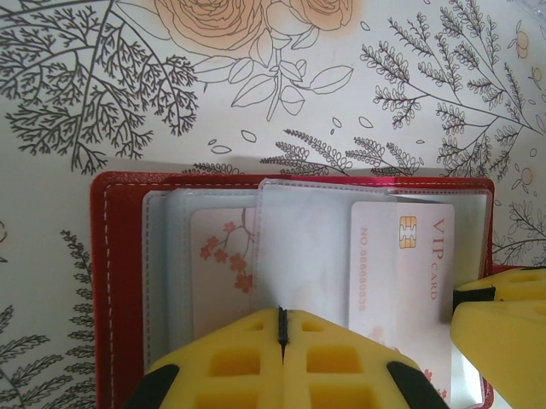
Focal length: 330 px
up-down alignment to the card holder at (120, 290), tool frame: up: 0.013 m
the floral card at (223, 265) lateral position vs fingertips: left: 0.016 m
the card holder at (120, 290) horizontal offset from tool tip: left: 0.043 m
camera-to-card holder at (120, 290) distance: 0.088 m
TCP approach distance the floral card at (223, 265): 0.005 m
